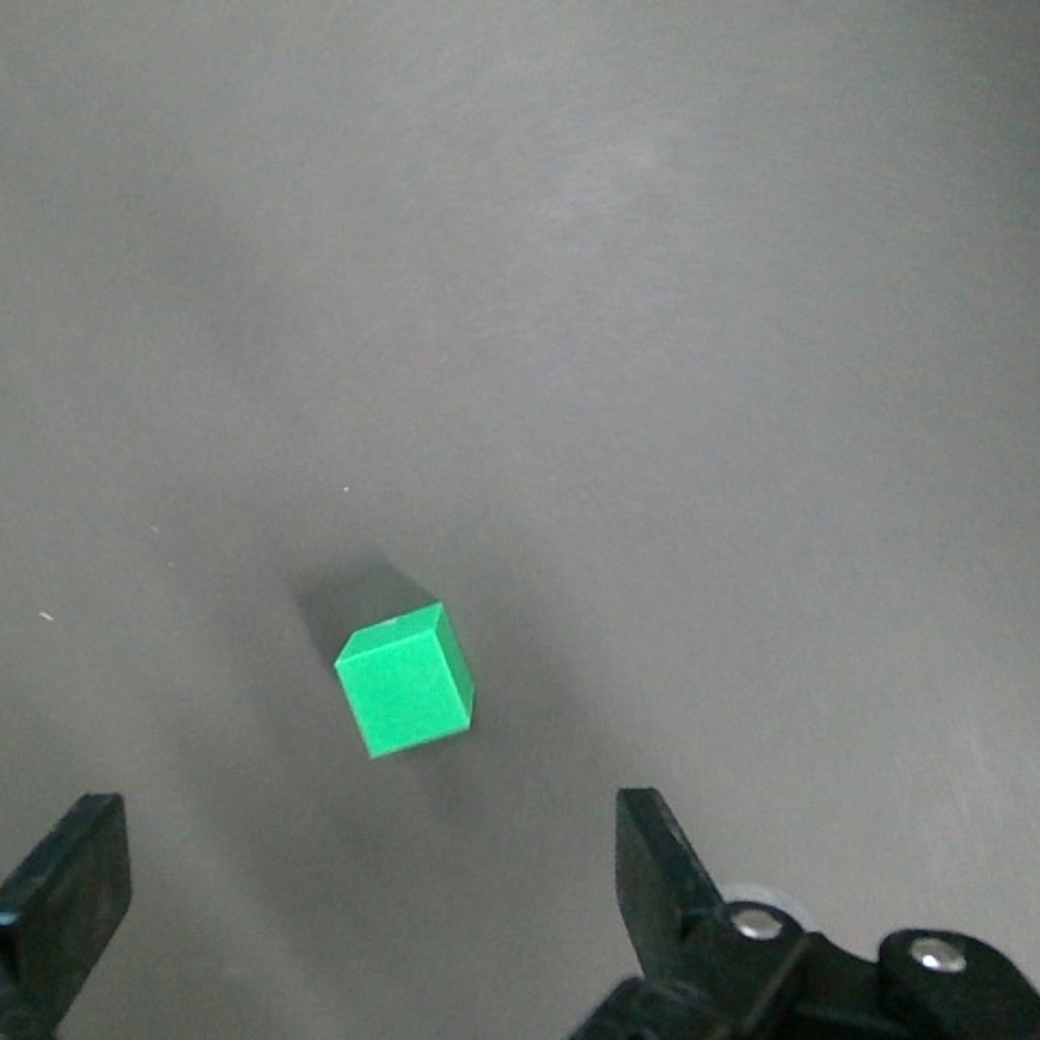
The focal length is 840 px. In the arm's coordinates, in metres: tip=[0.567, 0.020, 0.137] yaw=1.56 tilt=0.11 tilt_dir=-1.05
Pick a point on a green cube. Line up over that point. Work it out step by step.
Green cube: at (404, 672)
Going straight down, the gripper lands at: (425, 677)
Offset right in the image: about -0.007 m
Offset up in the image: about 0.002 m
Image right, in the arm's axes = (cos(yaw), sin(yaw)) = (cos(1.56), sin(1.56)) = (0.011, 1.000)
Image up, in the arm's axes = (-sin(yaw), cos(yaw)) = (-1.000, 0.011)
Move = offset right * image right + offset up * image up = -0.007 * (0.011, 1.000) + 0.002 * (-1.000, 0.011) = (-0.002, -0.007) m
Goal = tip + move = (0.567, 0.020) + (-0.002, -0.007) = (0.565, 0.013) m
Length of the move = sqrt((-0.002)^2 + (-0.007)^2) = 0.007 m
Lined up already (within 0.02 m)? 0.007 < 0.02, so yes
